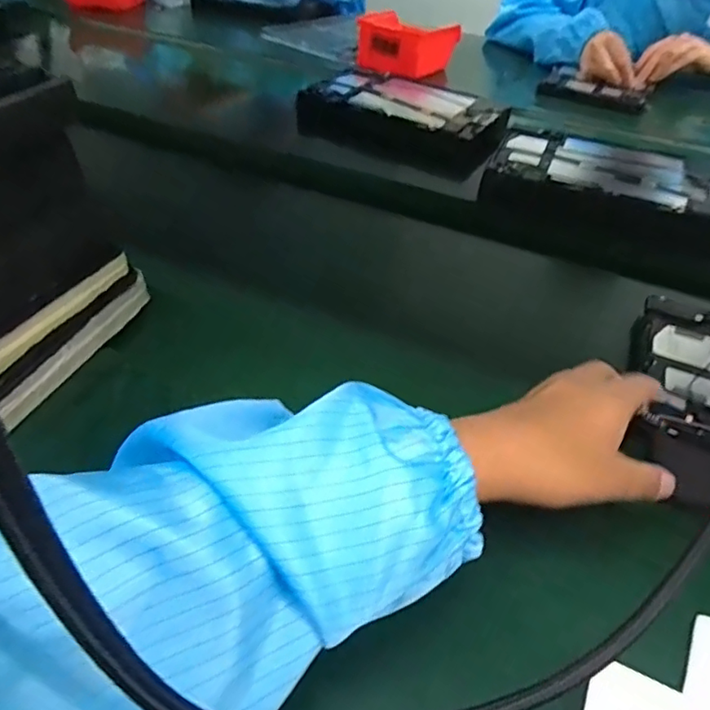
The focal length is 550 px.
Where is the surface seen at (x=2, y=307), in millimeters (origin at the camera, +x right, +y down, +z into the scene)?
(-198, -26, 311)

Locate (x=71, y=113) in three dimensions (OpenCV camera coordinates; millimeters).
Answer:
(-156, -132, 304)

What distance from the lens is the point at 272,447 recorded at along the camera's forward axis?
0.650 feet

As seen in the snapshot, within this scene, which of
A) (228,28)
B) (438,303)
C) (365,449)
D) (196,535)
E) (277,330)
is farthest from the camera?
(228,28)

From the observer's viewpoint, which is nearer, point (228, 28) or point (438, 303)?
point (438, 303)

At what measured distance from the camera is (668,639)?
0.806 ft

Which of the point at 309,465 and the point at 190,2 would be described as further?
the point at 190,2

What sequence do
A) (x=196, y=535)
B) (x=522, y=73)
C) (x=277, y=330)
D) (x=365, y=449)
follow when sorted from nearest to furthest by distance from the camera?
(x=196, y=535)
(x=365, y=449)
(x=277, y=330)
(x=522, y=73)

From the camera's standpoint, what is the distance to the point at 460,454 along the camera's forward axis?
0.225 meters

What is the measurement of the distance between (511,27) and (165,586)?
1.107 m

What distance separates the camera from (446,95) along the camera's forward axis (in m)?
0.752

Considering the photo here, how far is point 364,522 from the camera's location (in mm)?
194

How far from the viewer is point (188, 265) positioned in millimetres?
548

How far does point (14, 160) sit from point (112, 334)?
5.16 inches

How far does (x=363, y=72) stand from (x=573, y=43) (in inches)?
13.81

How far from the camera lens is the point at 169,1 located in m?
1.107

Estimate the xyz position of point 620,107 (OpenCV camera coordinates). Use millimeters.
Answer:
(377, -351, 788)

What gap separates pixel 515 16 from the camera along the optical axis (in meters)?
0.991

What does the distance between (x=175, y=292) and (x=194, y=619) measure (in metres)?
0.409

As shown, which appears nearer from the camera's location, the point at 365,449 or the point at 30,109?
the point at 365,449

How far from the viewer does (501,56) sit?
105.0 centimetres

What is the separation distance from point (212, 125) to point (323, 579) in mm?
1346

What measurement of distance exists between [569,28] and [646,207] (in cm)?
47.0
